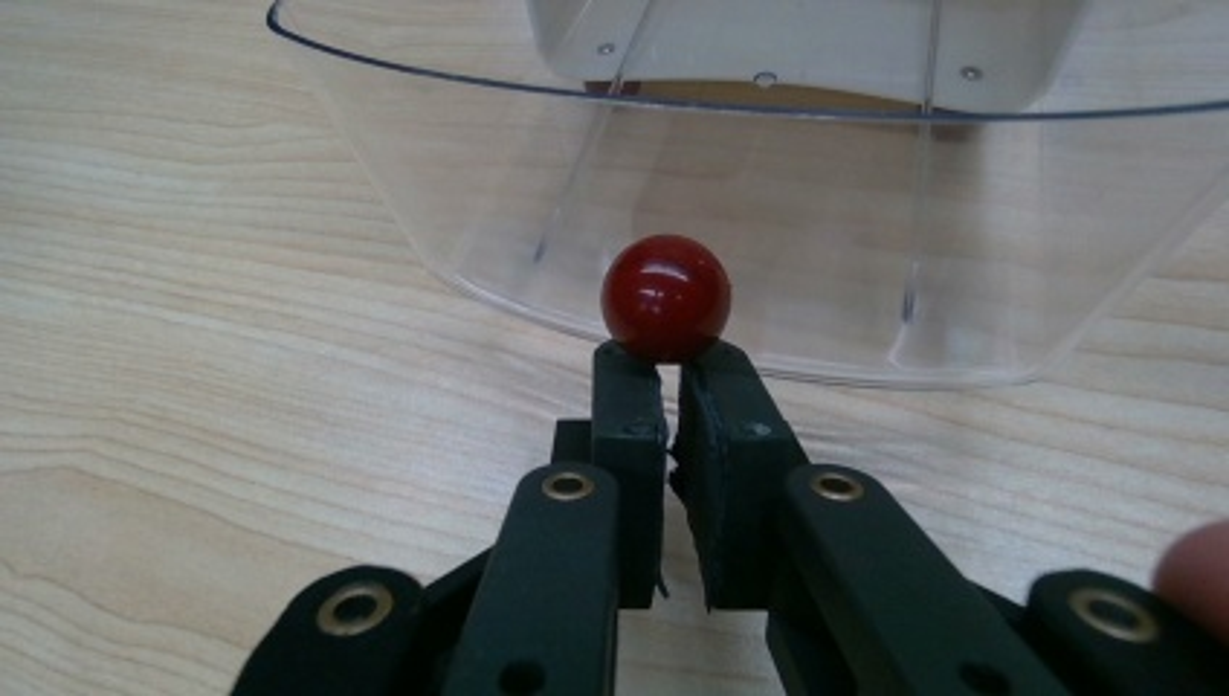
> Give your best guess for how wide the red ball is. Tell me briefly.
Looks like 19 mm.
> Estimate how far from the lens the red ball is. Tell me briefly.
Approximately 93 mm.
